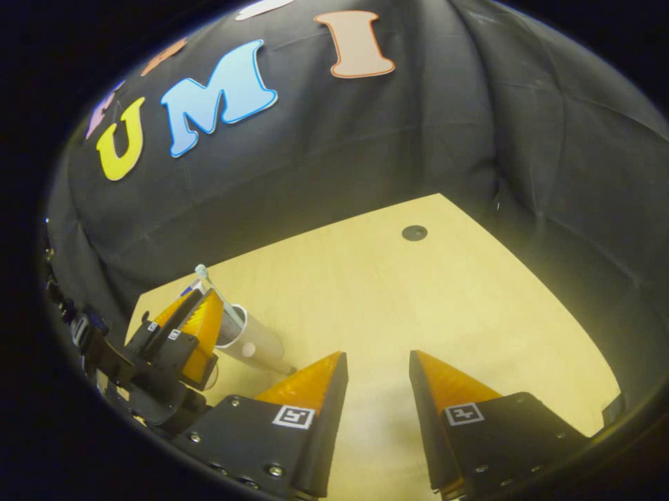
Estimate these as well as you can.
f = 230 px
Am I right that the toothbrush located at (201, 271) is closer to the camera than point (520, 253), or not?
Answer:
Yes
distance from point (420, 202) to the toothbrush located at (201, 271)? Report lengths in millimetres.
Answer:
~516 millimetres
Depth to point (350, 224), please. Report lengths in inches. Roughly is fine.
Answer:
~21 inches
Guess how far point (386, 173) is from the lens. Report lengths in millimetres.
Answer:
~517 millimetres
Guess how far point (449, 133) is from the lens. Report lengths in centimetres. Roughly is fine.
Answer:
~44 centimetres
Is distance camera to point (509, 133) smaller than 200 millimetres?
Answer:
No
